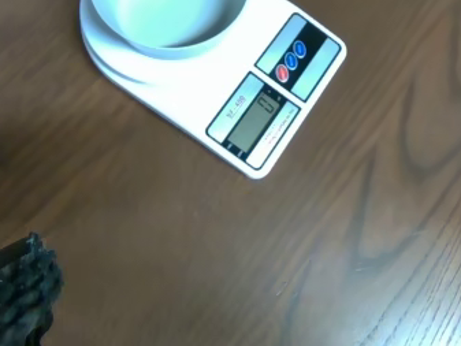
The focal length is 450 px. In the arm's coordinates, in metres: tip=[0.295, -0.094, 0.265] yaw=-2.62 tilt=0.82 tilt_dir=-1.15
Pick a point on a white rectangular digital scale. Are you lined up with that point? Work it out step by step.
White rectangular digital scale: at (235, 93)
Where the gripper would land if lowered straight down: (231, 275)
Offset right in the picture ≈ -0.001 m
Offset up in the picture ≈ 0.145 m
Picture right, in the arm's axes = (cos(yaw), sin(yaw)) = (cos(-2.62), sin(-2.62)) = (-0.867, -0.498)
Picture up, in the arm's axes = (-sin(yaw), cos(yaw)) = (0.498, -0.867)
Move = offset right × picture right + offset up × picture up = -0.001 × (-0.867, -0.498) + 0.145 × (0.498, -0.867) = (0.073, -0.125) m
New position = tip + move = (0.295, -0.094) + (0.073, -0.125) = (0.368, -0.219) m
Length of the move = √(0.073² + (-0.125)²) = 0.145 m
Lined up (within 0.02 m)? 0.145 ≥ 0.02, so no
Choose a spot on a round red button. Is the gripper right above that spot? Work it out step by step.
Round red button: at (282, 71)
Where the gripper would land if lowered straight down: (231, 275)
Offset right in the picture ≈ 0.039 m
Offset up in the picture ≈ 0.168 m
Picture right, in the arm's axes = (cos(yaw), sin(yaw)) = (cos(-2.62), sin(-2.62)) = (-0.867, -0.498)
Picture up, in the arm's axes = (-sin(yaw), cos(yaw)) = (0.498, -0.867)
Move = offset right × picture right + offset up × picture up = 0.039 × (-0.867, -0.498) + 0.168 × (0.498, -0.867) = (0.050, -0.165) m
New position = tip + move = (0.295, -0.094) + (0.050, -0.165) = (0.345, -0.259) m
Length of the move = √(0.050² + (-0.165)²) = 0.172 m
Lined up (within 0.02 m)? 0.172 ≥ 0.02, so no
